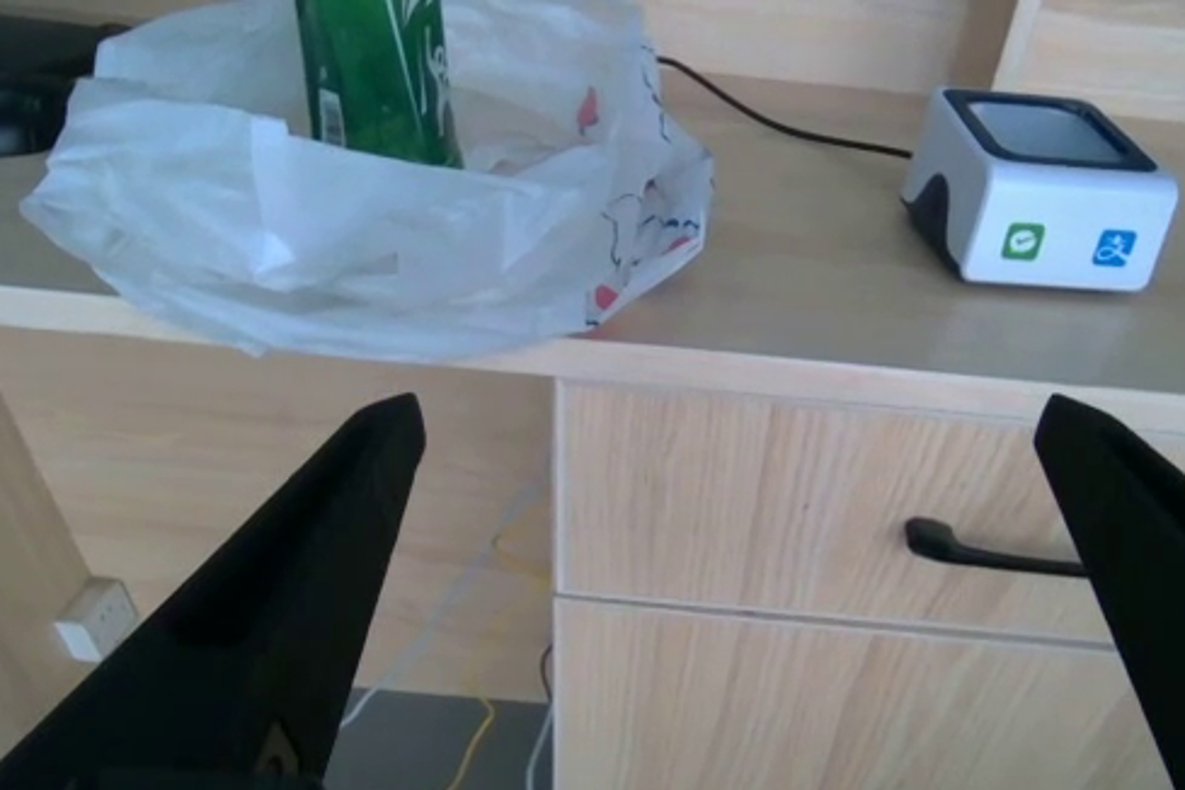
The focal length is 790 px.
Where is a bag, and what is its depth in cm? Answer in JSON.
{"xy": [287, 243], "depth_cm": 20.3}
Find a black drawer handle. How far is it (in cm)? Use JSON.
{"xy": [934, 544], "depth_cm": 36.3}
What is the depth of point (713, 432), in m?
0.343
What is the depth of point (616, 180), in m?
0.273
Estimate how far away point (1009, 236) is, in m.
0.361
